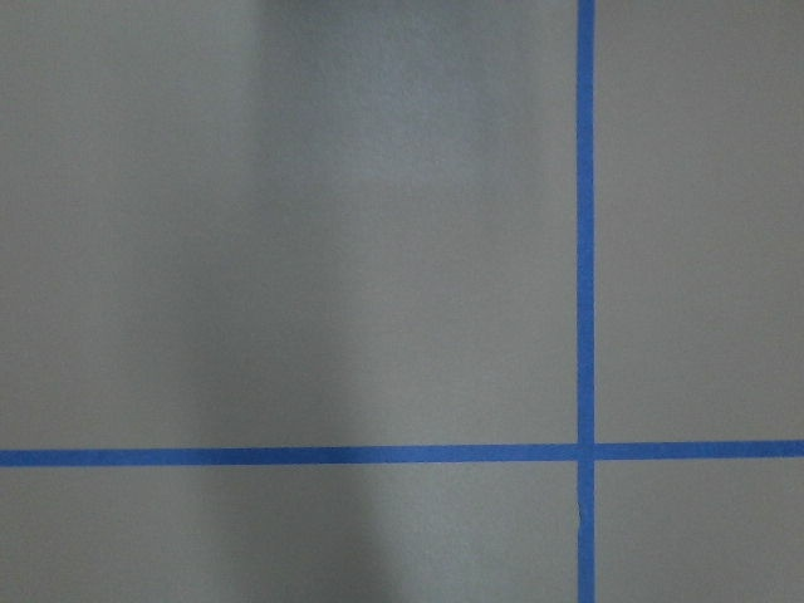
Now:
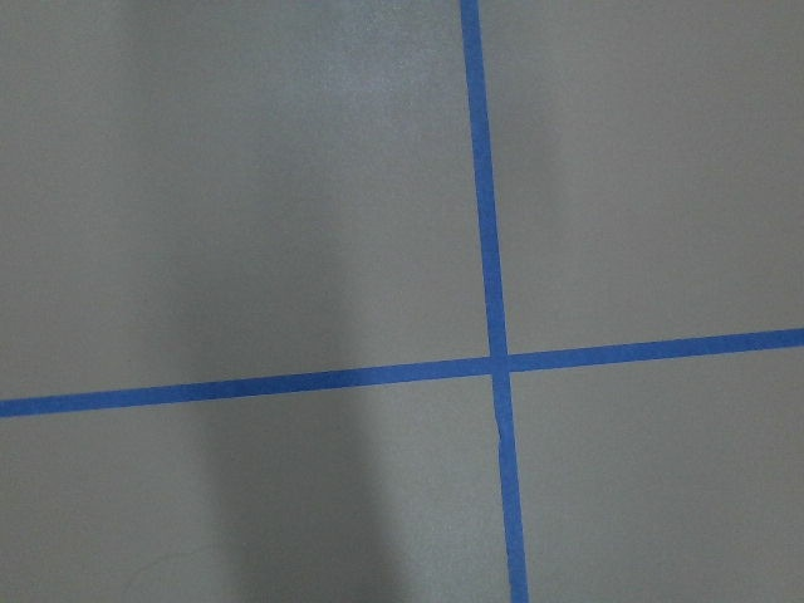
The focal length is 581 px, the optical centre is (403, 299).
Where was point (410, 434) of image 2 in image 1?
[494, 513]
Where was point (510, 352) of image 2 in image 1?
[599, 441]
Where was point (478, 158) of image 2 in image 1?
[580, 253]
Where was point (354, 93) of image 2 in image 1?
[467, 181]
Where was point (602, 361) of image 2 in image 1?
[684, 456]
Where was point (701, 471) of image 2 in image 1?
[770, 569]
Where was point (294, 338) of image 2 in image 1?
[389, 411]
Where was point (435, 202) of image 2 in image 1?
[535, 291]
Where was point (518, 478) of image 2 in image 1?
[595, 563]
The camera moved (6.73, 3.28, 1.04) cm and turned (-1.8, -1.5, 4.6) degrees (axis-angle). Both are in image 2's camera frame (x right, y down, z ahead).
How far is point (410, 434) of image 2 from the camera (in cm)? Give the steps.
Match in image 1: (494, 513)
Lens distortion: small
With the camera's turn undone = (494, 513) rotated by (1.8, 1.5, -4.6) degrees = (525, 485)
Shift in x = 525 - 410 = 115 px
Pixels from centre = 525 - 403 = 122 px
Depth = (focal length × move right - pixels from centre × move ahead) / shift = (581 × 6.73 - 122 × 1.04) / 115 = (3910.13 - 126.88) / 115 = 3783.25 / 115 = 32.9 cm
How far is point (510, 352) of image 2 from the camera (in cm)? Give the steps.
Match in image 1: (599, 441)
Lens distortion: small
With the camera's turn undone = (599, 441) rotated by (1.8, 1.5, -4.6) degrees = (625, 406)
Shift in x = 625 - 510 = 115 px
Pixels from centre = 625 - 403 = 222 px
Depth = (focal length × move right - pixels from centre × move ahead) / shift = (581 × 6.73 - 222 × 1.04) / 115 = (3910.13 - 230.88) / 115 = 3679.25 / 115 = 32.0 cm
